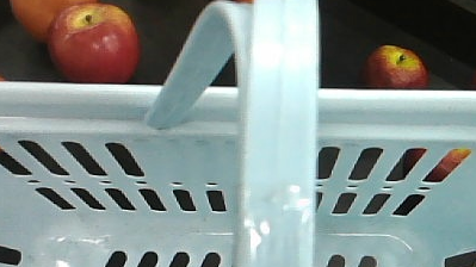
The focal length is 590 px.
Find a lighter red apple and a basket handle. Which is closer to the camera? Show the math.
Lighter red apple: pixel (93, 42), depth ~ 60.0 cm
Basket handle: pixel (271, 31), depth ~ 10.2 cm
Compare the depths: 10.2 < 60.0
Closer to the camera: basket handle
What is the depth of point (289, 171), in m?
0.094
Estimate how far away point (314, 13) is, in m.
0.105
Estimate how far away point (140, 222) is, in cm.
33.5
